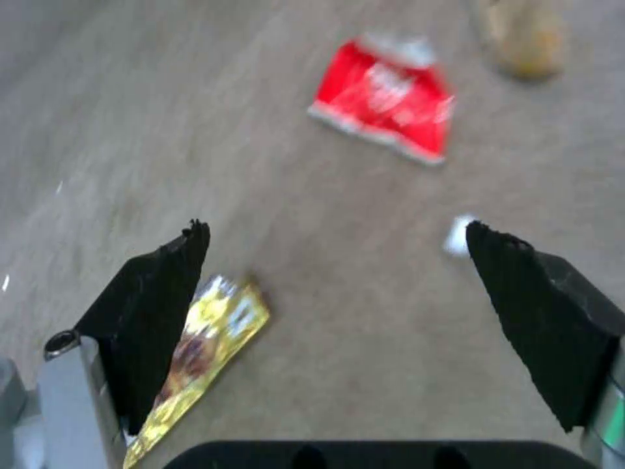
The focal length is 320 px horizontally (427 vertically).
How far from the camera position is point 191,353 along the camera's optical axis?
305mm

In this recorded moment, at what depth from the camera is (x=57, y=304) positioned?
1.077 feet

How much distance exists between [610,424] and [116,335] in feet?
0.37

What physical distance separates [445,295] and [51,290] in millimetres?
415

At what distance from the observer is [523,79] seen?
387 millimetres

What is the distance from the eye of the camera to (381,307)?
0.33 m

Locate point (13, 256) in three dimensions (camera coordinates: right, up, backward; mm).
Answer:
(-324, -16, -340)

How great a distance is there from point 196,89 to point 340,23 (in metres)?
0.19

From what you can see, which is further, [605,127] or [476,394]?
[605,127]

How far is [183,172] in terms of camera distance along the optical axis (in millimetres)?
361

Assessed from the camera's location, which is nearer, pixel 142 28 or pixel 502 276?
pixel 502 276

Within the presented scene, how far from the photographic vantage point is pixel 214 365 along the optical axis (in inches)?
11.76

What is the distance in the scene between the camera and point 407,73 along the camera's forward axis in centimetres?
35.1

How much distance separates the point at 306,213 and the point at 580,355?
0.29 m

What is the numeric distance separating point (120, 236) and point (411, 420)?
1.101 feet

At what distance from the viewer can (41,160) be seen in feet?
1.20

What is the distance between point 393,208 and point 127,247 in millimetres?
292

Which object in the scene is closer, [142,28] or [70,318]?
[70,318]

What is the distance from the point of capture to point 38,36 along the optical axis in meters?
0.40

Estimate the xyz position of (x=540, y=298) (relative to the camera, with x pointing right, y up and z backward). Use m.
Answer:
(0.063, -0.013, -0.087)

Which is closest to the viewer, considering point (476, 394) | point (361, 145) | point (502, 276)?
point (502, 276)

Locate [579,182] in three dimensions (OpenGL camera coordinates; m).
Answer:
(0.301, 0.045, -0.356)

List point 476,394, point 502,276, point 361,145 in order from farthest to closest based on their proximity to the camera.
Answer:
point 361,145, point 476,394, point 502,276
